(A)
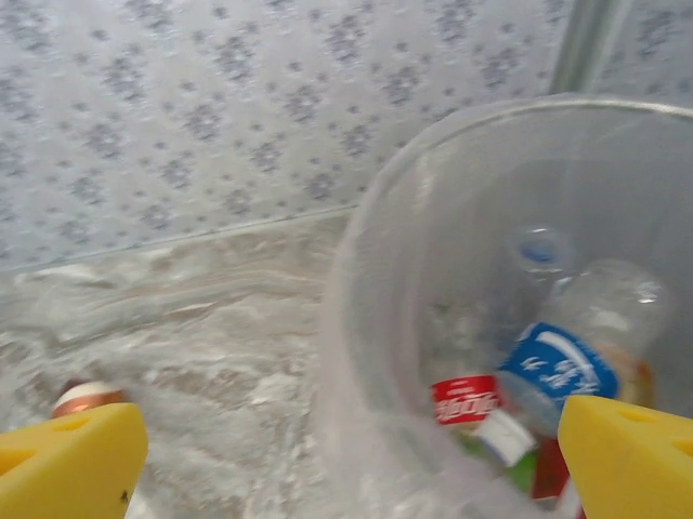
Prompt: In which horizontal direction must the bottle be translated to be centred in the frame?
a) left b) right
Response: a

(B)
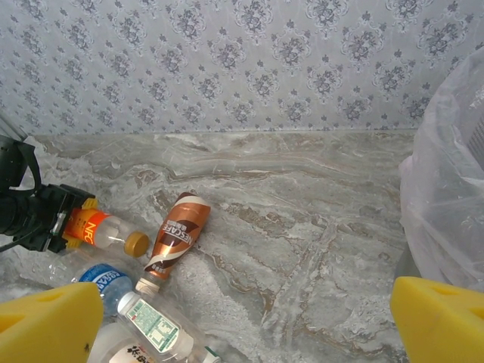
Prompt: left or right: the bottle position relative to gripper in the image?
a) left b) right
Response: a

